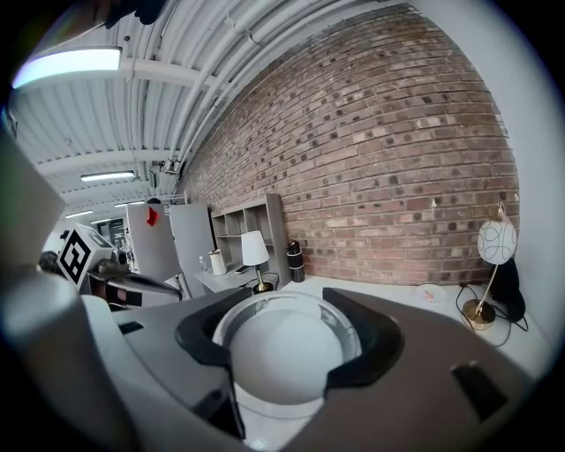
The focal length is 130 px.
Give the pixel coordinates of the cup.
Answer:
(288, 350)

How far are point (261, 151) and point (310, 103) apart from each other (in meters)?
0.49

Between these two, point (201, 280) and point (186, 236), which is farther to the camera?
point (186, 236)

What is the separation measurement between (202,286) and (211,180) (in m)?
1.45

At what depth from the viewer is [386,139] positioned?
46.3 cm

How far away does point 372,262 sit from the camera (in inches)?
23.93

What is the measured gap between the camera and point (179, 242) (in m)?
1.40

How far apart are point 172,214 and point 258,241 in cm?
136.5

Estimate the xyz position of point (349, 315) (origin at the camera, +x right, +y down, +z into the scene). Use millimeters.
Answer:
(50, 69, 84)

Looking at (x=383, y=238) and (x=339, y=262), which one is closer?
(x=383, y=238)

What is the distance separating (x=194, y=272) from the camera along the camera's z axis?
1497 mm

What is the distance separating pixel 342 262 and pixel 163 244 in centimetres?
177.2

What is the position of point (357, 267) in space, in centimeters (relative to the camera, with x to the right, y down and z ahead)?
(40.8, 23.4, 66.1)

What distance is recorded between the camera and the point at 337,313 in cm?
8.5

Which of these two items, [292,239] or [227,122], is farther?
[227,122]

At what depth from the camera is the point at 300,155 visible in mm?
767

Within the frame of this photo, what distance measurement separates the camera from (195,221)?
1.57 m

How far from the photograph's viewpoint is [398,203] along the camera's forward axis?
0.49 metres
